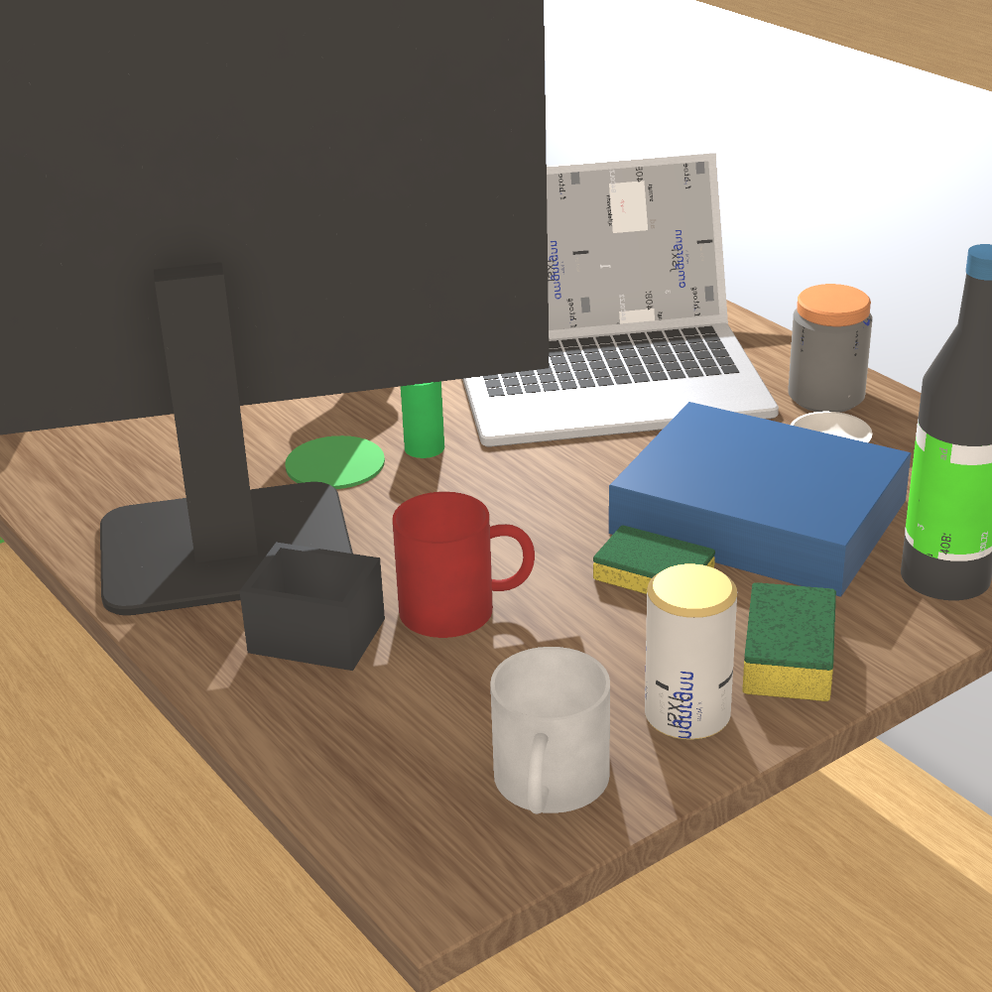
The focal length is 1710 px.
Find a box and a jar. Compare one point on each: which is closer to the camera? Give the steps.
Box: pixel (764, 494), depth ≈ 149.5 cm
Jar: pixel (830, 347), depth ≈ 167.8 cm
Compare the depths: 149.5 < 167.8
Closer to the camera: box
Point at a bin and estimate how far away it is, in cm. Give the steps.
Pixel: (312, 618)
Edge pixels: (240, 594), (384, 617)
Apparent span = √((384 - 240)² + (617 - 594)²) = 146 px
Real span ≈ 12.5 cm
Distance = focal length · real span / apparent span = 1710 · 12.5 / 146 = 146.4 cm
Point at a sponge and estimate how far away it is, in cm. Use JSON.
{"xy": [644, 558], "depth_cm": 146.5}
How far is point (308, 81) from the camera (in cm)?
133.4
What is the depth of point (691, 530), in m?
1.495
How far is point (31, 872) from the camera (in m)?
2.132
